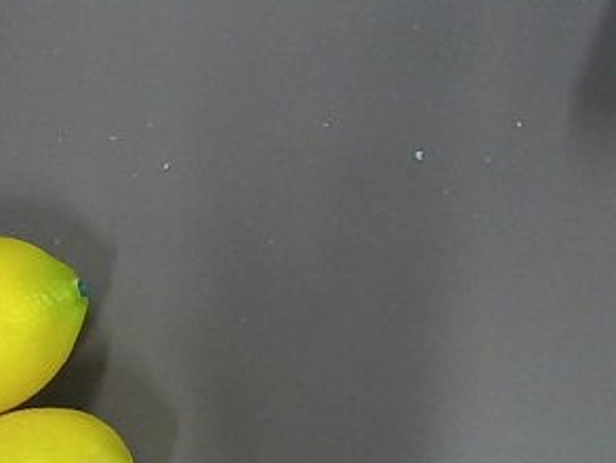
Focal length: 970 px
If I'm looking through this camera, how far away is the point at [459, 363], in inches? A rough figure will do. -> About 14 in
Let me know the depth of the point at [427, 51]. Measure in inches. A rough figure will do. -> About 14 in
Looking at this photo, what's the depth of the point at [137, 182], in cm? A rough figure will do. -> About 38 cm
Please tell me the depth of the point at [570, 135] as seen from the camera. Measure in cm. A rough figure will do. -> About 34 cm
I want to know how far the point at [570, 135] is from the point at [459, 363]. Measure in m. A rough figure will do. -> About 0.09 m
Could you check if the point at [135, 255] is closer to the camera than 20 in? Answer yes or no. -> Yes
